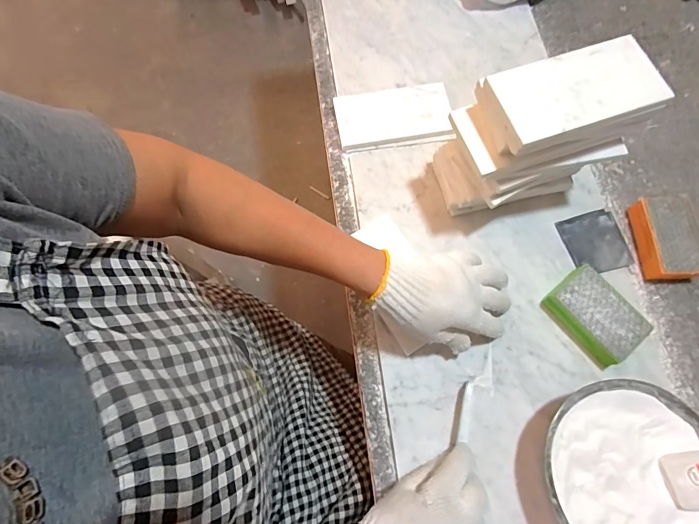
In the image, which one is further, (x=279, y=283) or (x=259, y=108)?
(x=259, y=108)

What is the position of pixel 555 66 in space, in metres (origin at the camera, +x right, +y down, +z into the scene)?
(0.186, -0.177, 0.363)

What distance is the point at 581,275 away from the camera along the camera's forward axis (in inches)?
17.48

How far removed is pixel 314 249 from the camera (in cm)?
35.8

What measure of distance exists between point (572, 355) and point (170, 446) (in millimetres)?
423

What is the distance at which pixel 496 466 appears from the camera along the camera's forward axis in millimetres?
409

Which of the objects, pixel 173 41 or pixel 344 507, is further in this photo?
pixel 173 41

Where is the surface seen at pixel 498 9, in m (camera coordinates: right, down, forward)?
(0.222, -0.375, 0.598)

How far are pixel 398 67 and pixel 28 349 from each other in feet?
1.77

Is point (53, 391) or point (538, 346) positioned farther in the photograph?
point (538, 346)

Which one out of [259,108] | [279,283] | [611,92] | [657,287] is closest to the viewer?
[611,92]

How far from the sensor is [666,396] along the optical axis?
38.9 centimetres

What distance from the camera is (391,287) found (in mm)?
358

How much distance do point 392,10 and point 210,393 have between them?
0.60 meters

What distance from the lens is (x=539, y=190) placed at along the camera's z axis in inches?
19.01

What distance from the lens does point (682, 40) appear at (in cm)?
60.3

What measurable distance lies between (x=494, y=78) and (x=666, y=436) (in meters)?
0.38

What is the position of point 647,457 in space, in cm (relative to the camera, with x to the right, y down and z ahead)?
(28.1, 18.5, 38.0)

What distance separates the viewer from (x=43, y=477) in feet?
0.56

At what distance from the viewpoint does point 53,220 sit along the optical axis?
20.9cm

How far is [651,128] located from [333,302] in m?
0.94

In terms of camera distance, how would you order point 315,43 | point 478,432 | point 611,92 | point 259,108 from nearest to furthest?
point 611,92 < point 478,432 < point 315,43 < point 259,108

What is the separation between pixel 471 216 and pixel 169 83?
1510 mm
